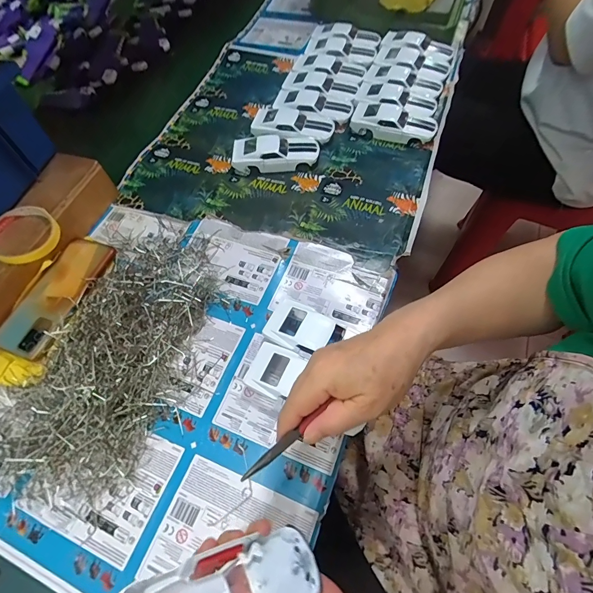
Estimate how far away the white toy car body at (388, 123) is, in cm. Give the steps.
Endpoints: (352, 115), (437, 131)
Actual span ≈ 13.9 cm
Span in the image = √((437 − 352)² + (131 − 115)²) = 86 px
Focal length ≈ 360 px
Distance = focal length × actual span / span in the image = 360 × 13.9 / 86 = 58.2 cm
